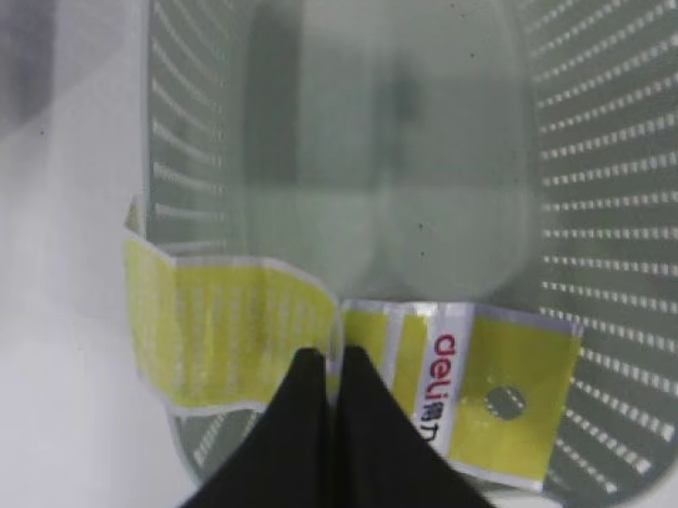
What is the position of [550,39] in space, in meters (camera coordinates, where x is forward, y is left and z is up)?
(0.245, -0.084, 0.086)

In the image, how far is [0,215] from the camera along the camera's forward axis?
0.814 feet

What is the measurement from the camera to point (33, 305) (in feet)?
0.817

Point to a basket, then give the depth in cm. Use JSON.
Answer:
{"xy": [604, 212], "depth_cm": 22.6}

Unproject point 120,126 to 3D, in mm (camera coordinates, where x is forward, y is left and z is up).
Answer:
(251, 90, 53)

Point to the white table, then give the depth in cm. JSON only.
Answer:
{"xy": [31, 338], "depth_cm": 24.9}

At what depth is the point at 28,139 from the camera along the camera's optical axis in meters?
0.249

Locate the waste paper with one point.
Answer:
(231, 338)

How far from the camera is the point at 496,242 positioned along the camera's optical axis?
0.849 feet

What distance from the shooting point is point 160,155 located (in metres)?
0.250

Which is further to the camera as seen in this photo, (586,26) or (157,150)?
(157,150)

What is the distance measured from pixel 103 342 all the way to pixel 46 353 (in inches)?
0.88

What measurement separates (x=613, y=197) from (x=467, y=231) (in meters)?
0.059

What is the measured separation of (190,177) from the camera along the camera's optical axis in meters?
0.248

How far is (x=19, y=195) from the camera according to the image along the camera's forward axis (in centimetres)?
24.9

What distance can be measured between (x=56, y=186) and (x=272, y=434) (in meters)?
0.202

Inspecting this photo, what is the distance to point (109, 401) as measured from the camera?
9.90 inches

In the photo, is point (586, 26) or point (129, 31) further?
point (129, 31)

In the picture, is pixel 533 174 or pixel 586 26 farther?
pixel 533 174

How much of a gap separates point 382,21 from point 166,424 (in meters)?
0.191
